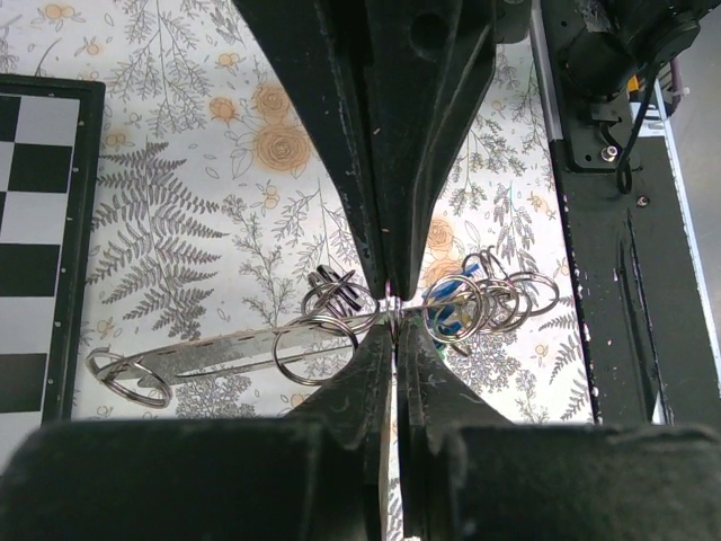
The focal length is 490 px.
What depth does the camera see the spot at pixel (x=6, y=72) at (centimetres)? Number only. 38.5
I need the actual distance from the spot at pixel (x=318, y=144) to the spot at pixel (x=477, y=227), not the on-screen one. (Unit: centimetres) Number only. 30.7
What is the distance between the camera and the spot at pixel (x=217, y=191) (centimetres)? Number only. 38.1
